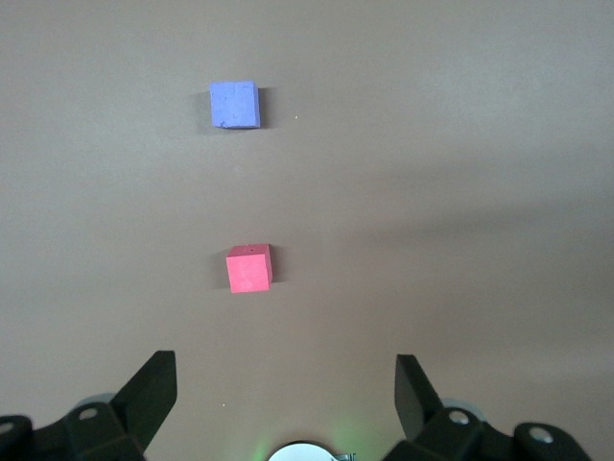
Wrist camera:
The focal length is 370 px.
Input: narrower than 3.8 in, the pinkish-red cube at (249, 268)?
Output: Yes.
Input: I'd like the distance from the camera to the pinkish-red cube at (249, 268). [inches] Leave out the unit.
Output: 22.4
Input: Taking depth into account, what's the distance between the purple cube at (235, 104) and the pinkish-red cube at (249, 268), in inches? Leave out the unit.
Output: 9.4
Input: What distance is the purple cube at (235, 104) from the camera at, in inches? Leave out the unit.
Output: 20.2
